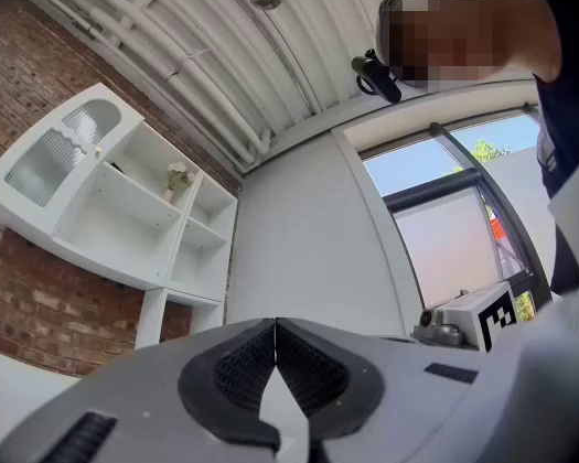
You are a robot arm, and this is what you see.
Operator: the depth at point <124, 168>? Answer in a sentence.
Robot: Seen from the camera, point <124, 168> lies at a depth of 62 centimetres.
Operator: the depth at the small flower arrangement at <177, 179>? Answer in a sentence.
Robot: Seen from the camera, the small flower arrangement at <177, 179> lies at a depth of 73 centimetres.
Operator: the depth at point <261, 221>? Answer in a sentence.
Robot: Seen from the camera, point <261, 221> lies at a depth of 141 centimetres.
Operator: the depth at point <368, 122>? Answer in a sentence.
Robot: Seen from the camera, point <368, 122> lies at a depth of 144 centimetres.
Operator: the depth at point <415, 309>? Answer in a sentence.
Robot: Seen from the camera, point <415, 309> lies at a depth of 63 centimetres.
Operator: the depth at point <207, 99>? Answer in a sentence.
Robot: Seen from the camera, point <207, 99> lies at a depth of 121 centimetres.
